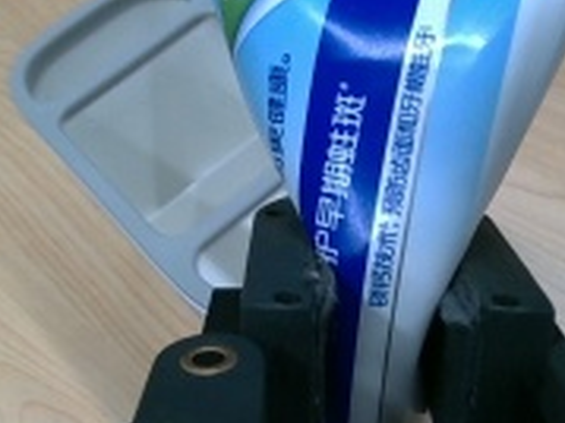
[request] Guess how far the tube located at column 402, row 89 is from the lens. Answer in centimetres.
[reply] Approximately 7.3 cm
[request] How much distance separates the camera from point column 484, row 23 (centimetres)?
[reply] Approximately 7.0 cm
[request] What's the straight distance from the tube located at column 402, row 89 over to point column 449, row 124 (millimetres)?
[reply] Approximately 6 mm
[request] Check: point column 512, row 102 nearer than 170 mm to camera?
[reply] Yes
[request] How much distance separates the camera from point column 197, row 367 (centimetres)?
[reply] Approximately 7.1 cm
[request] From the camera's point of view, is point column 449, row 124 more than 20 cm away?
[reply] No
